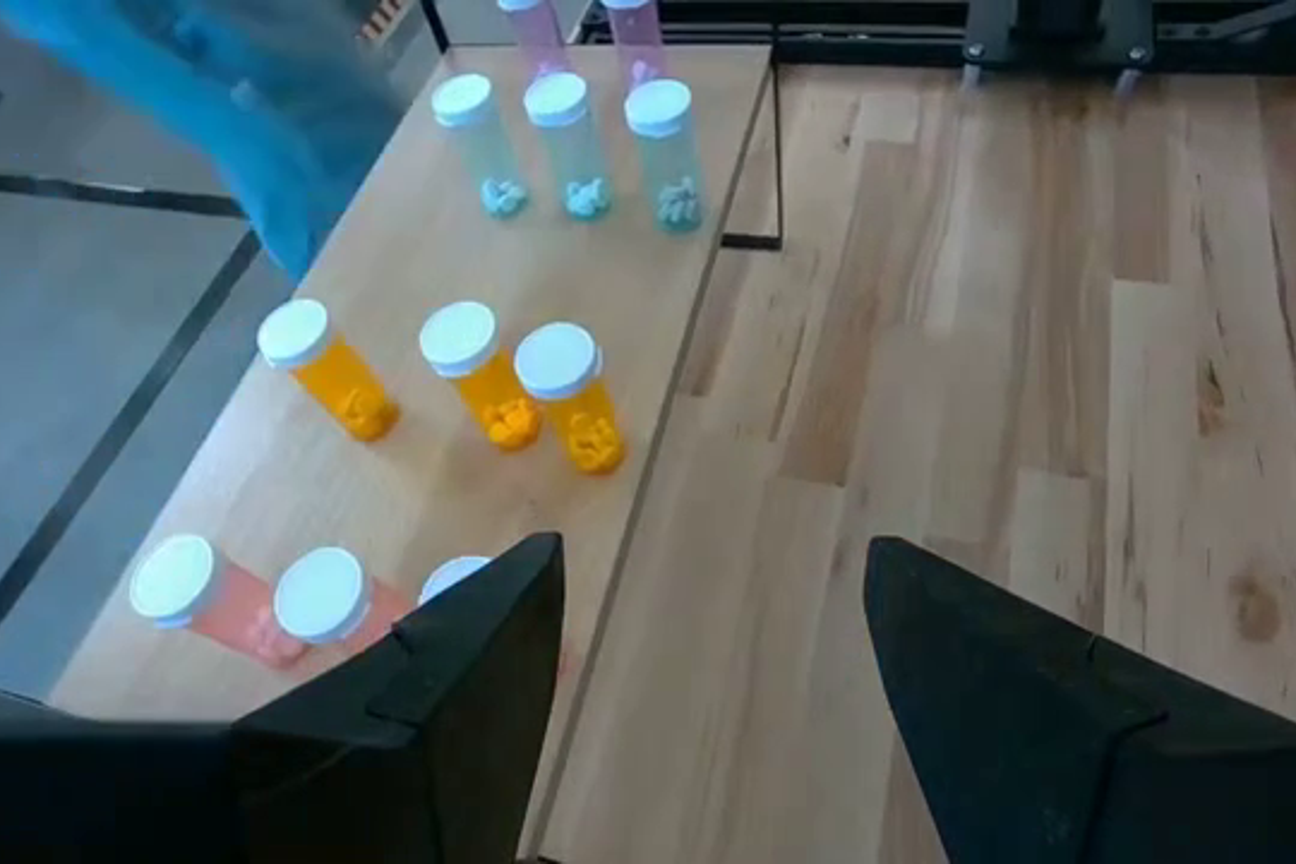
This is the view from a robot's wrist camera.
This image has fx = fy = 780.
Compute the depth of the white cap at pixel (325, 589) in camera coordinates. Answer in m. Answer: about 0.221 metres
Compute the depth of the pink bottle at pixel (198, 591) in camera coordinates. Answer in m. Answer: about 0.227 metres
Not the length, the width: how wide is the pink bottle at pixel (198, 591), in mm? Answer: about 22 millimetres
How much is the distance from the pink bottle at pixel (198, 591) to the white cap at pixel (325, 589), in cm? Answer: about 4.1 centimetres
